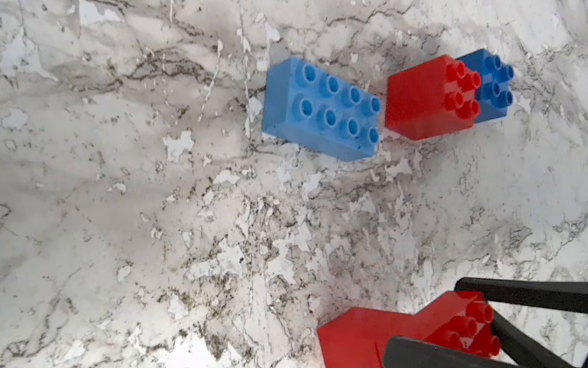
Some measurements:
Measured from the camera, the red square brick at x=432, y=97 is 0.28 m away.
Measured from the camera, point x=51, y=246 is 0.15 m away.
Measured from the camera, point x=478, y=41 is 0.38 m away.
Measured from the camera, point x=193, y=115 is 0.20 m away.
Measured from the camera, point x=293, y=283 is 0.23 m away.
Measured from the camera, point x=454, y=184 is 0.34 m away.
